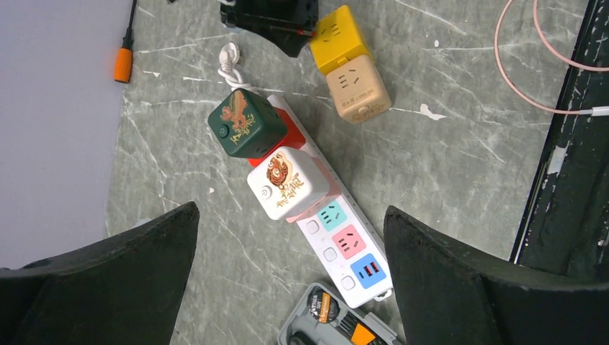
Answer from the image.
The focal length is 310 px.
Between the claim that the dark green plug cube located at (248, 127) is further left than the power strip and the claim that the power strip is further left than the dark green plug cube located at (248, 127), which is mistaken, the first claim or the second claim? Answer: The second claim
Sweeping your gaze from the left side of the picture, which of the dark green plug cube located at (248, 127) or the power strip would you notice earlier? Answer: The dark green plug cube
Would pushing the socket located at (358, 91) toward the gripper mean moving it rightward in the camera's view? Answer: No
Looking from the bottom of the picture upward, is the dark green plug cube located at (248, 127) seen later than the power strip? Answer: Yes
